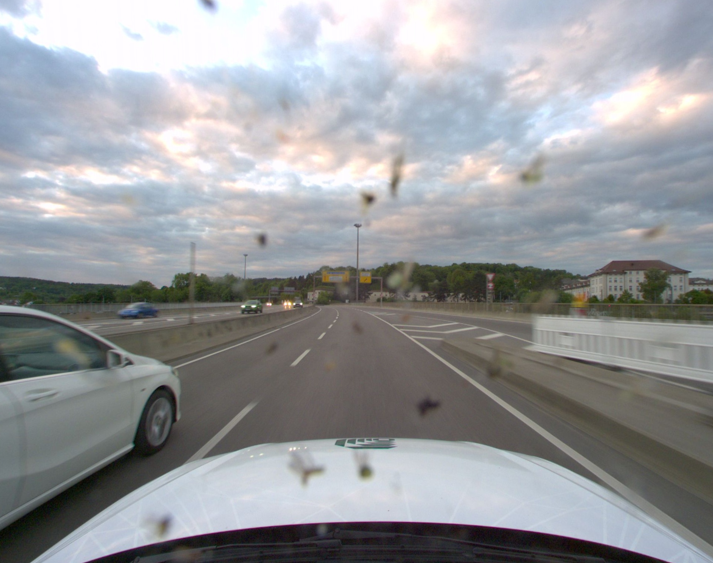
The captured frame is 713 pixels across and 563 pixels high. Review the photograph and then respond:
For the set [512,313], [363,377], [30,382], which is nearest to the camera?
[30,382]

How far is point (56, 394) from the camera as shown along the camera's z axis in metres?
2.59

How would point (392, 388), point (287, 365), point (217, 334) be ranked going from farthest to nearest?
point (217, 334) > point (287, 365) > point (392, 388)

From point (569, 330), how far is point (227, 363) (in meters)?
8.32

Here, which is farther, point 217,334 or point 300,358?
point 217,334

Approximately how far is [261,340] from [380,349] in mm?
5458

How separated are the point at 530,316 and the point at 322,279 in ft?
184

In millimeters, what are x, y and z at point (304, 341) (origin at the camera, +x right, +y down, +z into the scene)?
(-2032, 2295, 14258)

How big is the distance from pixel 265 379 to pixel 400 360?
3500 mm

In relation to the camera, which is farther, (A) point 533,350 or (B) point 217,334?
(B) point 217,334

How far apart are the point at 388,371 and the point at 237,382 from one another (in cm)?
310

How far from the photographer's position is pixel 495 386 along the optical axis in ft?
20.8

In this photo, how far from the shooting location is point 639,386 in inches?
193

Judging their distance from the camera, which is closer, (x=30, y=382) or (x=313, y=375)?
(x=30, y=382)

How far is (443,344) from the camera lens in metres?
11.4

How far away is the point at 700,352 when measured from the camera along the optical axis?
5.84 metres

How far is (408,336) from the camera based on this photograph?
15646 millimetres

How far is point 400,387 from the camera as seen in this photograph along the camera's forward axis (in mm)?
6332

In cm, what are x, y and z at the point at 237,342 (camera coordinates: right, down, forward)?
(-477, 237, 1460)

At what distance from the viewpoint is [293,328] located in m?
21.2

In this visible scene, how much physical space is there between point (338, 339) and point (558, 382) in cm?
1038

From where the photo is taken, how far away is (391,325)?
2203 cm

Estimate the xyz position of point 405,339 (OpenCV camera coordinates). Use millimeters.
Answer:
(1913, 2234, 14269)
